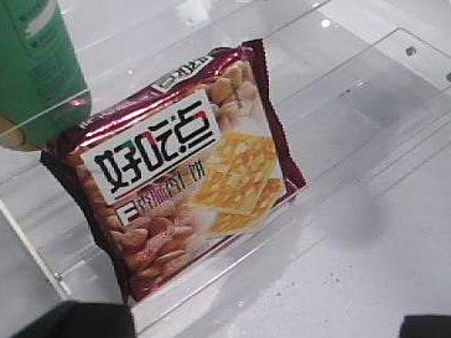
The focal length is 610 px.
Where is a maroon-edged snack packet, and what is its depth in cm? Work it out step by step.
Pixel: (182, 169)
Endpoints: (89, 223), (274, 112)
Size in the image = √((274 - 89)² + (223 - 112)²) = 216 px
Real size ≈ 13.3 cm
Distance from the camera = focal length × real size / size in the image = 610 × 13.3 / 216 = 37.6 cm
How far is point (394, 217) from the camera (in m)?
0.439
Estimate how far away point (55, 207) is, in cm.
45.8
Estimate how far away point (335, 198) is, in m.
0.452
